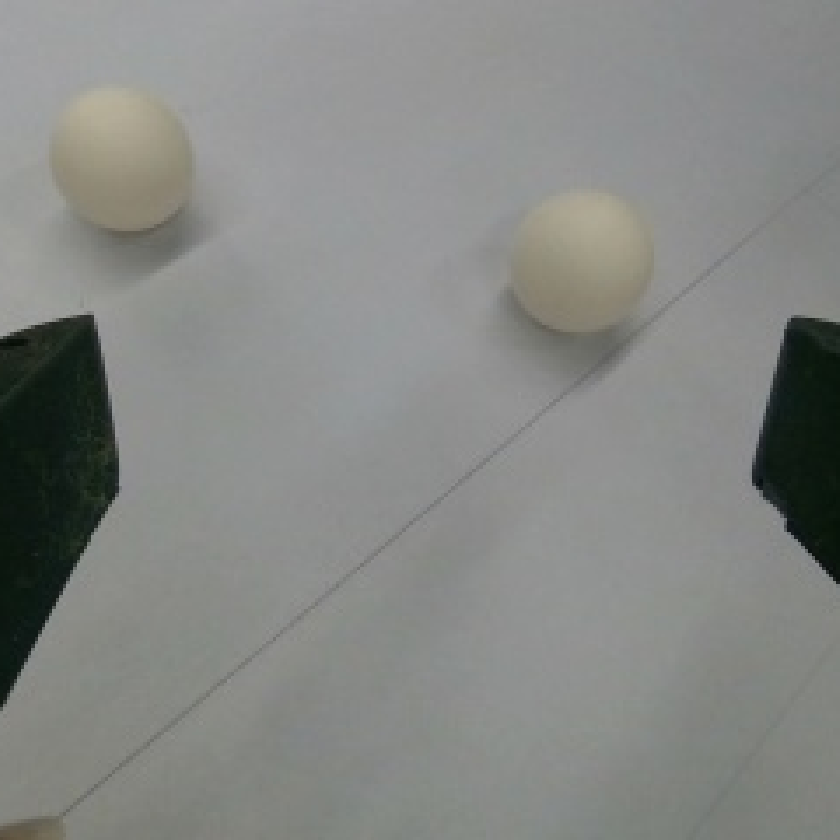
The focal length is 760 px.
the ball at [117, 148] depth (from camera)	20.5cm.
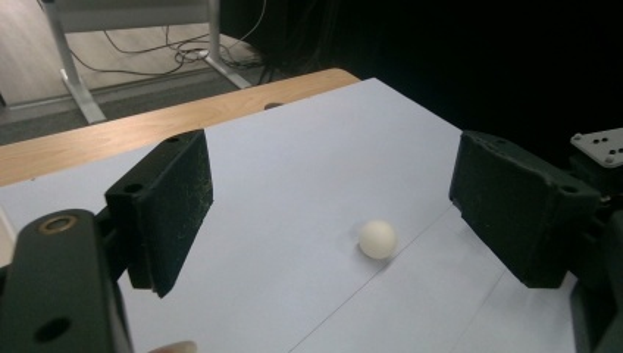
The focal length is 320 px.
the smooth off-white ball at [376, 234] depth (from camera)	32.1cm.
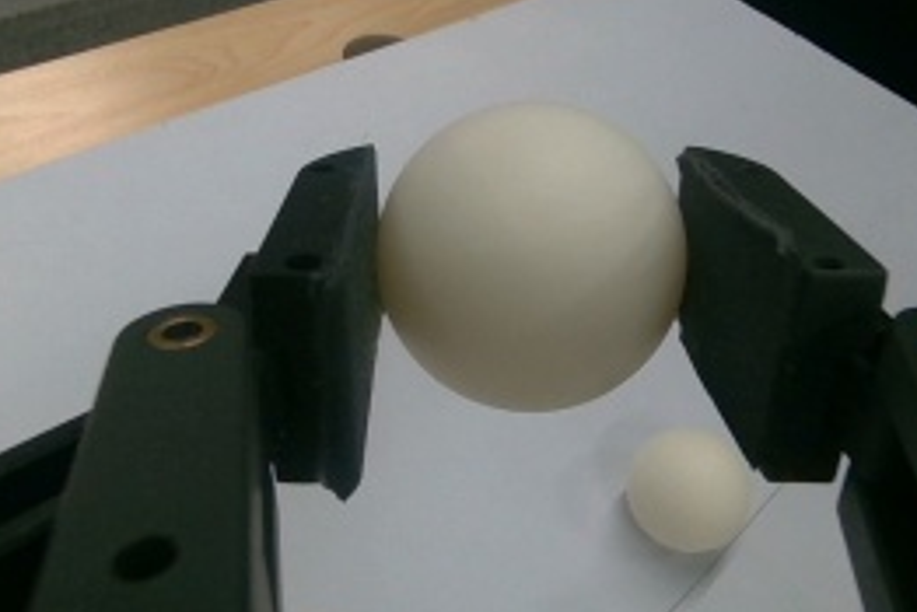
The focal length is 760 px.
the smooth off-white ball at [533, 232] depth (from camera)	9.9cm.
